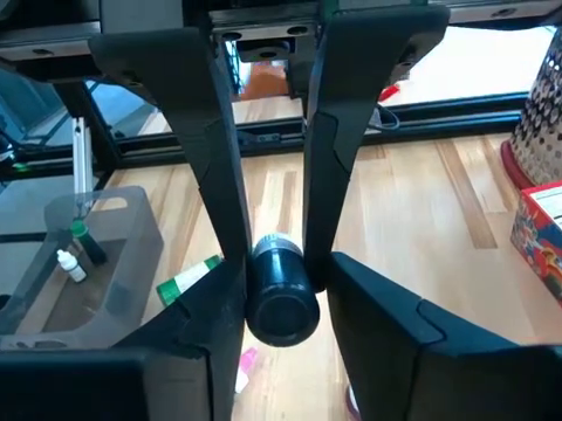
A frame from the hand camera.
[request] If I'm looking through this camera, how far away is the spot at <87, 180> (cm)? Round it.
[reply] About 57 cm.
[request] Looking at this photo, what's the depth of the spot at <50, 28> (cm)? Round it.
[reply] About 11 cm.
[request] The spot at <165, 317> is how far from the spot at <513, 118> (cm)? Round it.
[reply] About 59 cm.
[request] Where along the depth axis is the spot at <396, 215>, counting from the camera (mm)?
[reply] About 460 mm.
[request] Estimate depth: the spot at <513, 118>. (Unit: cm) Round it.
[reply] About 53 cm.
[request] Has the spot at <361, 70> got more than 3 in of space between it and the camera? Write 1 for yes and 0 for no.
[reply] 1
